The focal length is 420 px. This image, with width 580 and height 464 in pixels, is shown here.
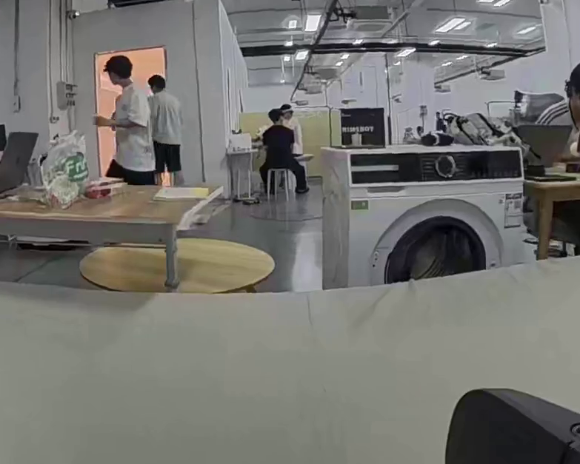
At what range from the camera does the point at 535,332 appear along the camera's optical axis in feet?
2.10

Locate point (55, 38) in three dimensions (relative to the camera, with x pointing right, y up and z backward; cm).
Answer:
(-330.5, 278.3, -497.3)

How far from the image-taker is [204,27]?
5653 mm

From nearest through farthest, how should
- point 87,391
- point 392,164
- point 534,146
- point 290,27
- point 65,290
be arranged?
point 87,391 < point 65,290 < point 392,164 < point 534,146 < point 290,27

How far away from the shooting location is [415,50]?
748.5cm

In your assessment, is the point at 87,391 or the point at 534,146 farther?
the point at 534,146

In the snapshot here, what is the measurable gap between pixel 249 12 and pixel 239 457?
8023mm

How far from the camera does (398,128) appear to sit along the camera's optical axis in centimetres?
753.9

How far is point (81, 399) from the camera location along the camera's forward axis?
0.47 meters

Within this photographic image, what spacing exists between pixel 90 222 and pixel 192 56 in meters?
5.49

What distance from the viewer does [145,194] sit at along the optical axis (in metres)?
1.17

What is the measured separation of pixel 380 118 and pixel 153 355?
719.8 cm

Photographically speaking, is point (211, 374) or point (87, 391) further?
point (211, 374)

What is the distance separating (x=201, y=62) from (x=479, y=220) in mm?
5445

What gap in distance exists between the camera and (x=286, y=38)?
24.217ft

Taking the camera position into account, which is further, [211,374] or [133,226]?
[133,226]

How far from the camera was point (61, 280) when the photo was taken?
2.58 m

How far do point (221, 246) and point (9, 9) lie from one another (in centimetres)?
552.4

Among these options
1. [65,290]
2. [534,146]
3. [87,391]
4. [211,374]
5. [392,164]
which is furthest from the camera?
[534,146]

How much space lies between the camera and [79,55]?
541.9 cm

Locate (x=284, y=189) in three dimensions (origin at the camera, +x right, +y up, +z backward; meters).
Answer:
(-0.070, 0.622, -6.147)

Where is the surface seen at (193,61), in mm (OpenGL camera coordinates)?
(-1361, 2501, -5723)

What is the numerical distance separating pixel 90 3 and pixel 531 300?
703.7 centimetres
